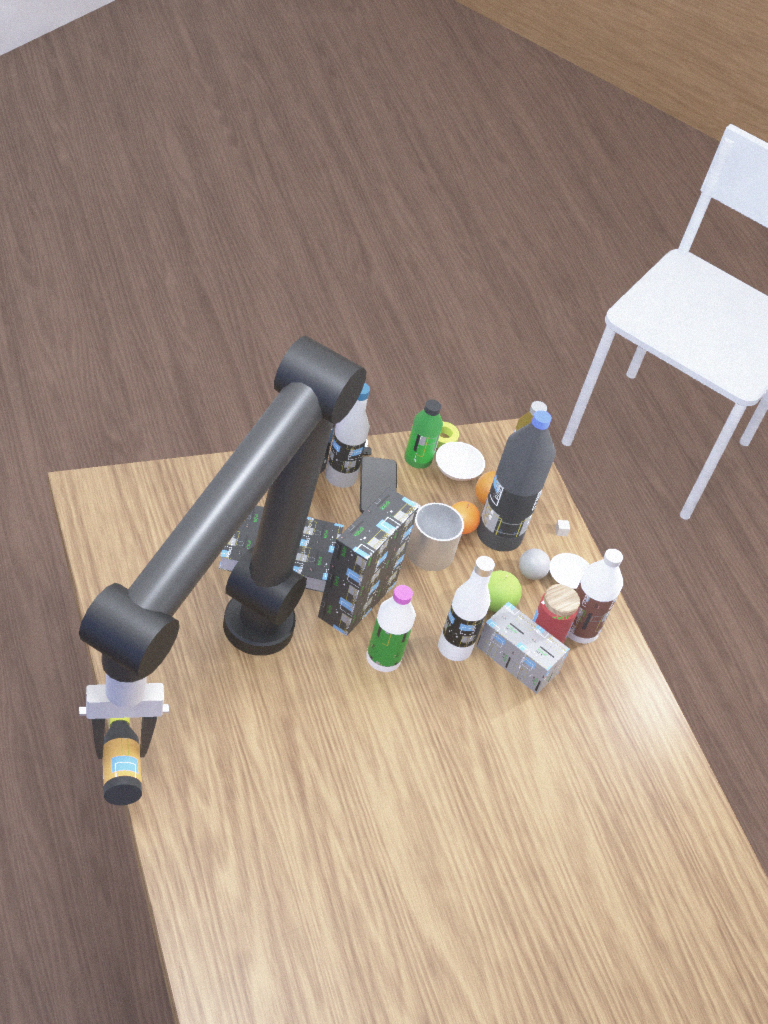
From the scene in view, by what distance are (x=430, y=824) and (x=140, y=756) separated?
0.466m

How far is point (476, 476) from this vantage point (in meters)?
2.765

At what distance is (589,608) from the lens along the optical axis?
2510mm

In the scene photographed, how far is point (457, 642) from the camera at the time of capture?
246.7cm

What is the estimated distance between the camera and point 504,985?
2.136 metres

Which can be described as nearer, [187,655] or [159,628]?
[159,628]

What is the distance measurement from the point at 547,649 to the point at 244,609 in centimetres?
51.4

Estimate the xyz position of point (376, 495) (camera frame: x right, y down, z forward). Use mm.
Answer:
(-14, -31, 2713)

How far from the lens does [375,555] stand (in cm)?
237.2

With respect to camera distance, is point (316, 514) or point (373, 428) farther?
point (373, 428)

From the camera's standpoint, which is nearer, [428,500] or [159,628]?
[159,628]

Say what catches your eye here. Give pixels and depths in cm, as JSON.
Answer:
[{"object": "bottle", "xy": [424, 436], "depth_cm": 272.4}, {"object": "box", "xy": [367, 560], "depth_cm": 234.7}]

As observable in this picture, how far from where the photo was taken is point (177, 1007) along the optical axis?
2.029 meters

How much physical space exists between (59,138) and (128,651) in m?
2.988

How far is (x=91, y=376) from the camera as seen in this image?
152.41 inches

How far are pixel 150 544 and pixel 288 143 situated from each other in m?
2.490

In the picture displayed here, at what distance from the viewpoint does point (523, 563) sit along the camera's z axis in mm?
2626

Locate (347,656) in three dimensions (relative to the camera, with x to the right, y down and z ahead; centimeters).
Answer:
(-6.2, 24.4, 247.1)
